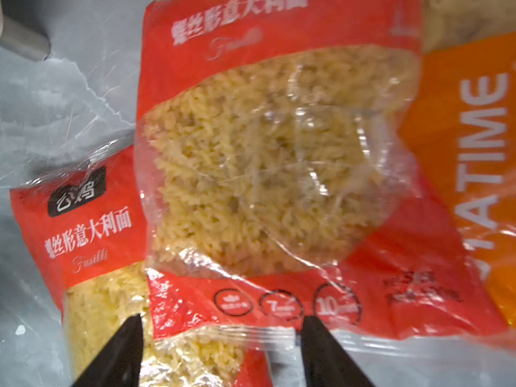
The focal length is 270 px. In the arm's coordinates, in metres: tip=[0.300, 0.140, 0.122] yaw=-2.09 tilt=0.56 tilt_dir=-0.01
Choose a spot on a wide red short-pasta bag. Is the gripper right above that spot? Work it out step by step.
Wide red short-pasta bag: pixel (300, 221)
Where the gripper would land: (242, 282)
Gap right in the image ≈ 0.029 m
Gap up in the image ≈ 0.030 m
Image right, in the arm's axes = (cos(yaw), sin(yaw)) = (cos(-2.09), sin(-2.09)) = (-0.496, -0.868)
Image up, in the arm's axes = (-sin(yaw), cos(yaw)) = (0.868, -0.496)
Move = gap right × image right + gap up × image up = 0.029 × (-0.496, -0.868) + 0.030 × (0.868, -0.496) = (0.012, -0.040) m
New position = tip + move = (0.300, 0.140) + (0.012, -0.040) = (0.312, 0.100) m
Distance to move = √(0.012² + (-0.040)²) = 0.042 m
Lined up (within 0.02 m)? 0.042 ≥ 0.02, so no
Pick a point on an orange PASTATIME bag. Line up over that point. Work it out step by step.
Orange PASTATIME bag: pixel (490, 130)
Where the gripper would land: (242, 282)
Gap right in the image ≈ 0.112 m
Gap up in the image ≈ 0.070 m
Image right, in the arm's axes = (cos(yaw), sin(yaw)) = (cos(-2.09), sin(-2.09)) = (-0.496, -0.868)
Image up, in the arm's axes = (-sin(yaw), cos(yaw)) = (0.868, -0.496)
Move = gap right × image right + gap up × image up = 0.112 × (-0.496, -0.868) + 0.070 × (0.868, -0.496) = (0.005, -0.132) m
New position = tip + move = (0.300, 0.140) + (0.005, -0.132) = (0.305, 0.008) m
Distance to move = √(0.005² + (-0.132)²) = 0.132 m
Lined up before the move (within 0.02 m)? 0.132 ≥ 0.02, so no
